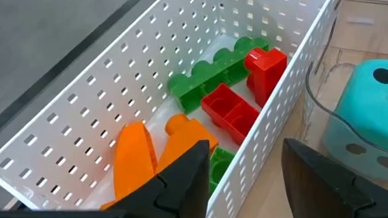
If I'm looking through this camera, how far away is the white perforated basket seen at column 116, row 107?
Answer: The white perforated basket seen at column 116, row 107 sits about 27.5 centimetres away.
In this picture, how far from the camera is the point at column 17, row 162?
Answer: About 21.0 centimetres.
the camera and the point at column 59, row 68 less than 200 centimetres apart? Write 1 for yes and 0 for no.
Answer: 1
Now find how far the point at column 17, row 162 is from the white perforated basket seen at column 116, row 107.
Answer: Looks like 9.1 centimetres.
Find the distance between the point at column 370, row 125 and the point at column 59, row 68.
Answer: Estimated: 167.8 centimetres.
